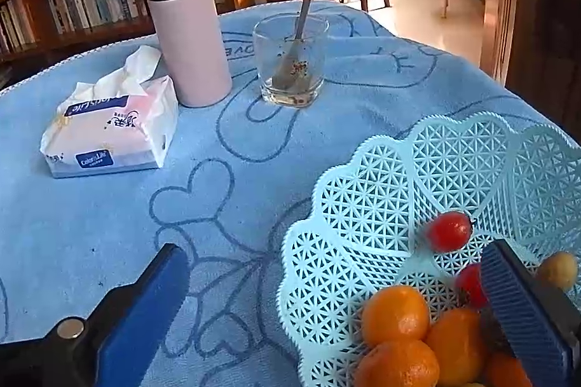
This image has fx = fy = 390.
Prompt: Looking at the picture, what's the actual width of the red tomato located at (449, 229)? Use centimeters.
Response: about 2.9 cm

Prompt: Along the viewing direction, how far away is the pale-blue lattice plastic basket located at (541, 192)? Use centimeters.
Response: about 23.4 cm

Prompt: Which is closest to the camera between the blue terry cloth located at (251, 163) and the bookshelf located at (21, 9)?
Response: the blue terry cloth

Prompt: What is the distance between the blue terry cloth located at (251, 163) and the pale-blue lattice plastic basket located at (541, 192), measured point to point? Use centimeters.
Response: about 22.4 cm

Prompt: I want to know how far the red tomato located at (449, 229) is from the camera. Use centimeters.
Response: about 22.5 cm

